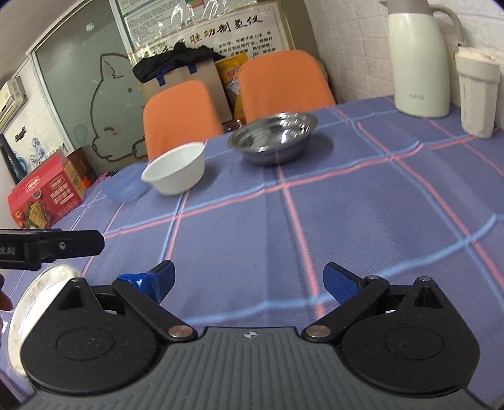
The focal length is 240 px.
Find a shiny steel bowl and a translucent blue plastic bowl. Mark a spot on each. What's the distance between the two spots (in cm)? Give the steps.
Shiny steel bowl: at (270, 137), depth ≈ 37.6 cm
Translucent blue plastic bowl: at (125, 187), depth ≈ 37.7 cm
Gap across the image ≈ 26.9 cm
Depth gap = 37.7 - 37.6 = 0.1 cm
Straight-line distance = √(gap across the image² + depth gap²) = √(26.9² + 0.1²) = 26.9 cm
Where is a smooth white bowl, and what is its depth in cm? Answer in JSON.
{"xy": [174, 172], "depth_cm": 31.5}
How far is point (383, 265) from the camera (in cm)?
16.1
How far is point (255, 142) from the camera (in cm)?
38.0
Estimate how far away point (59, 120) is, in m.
1.265
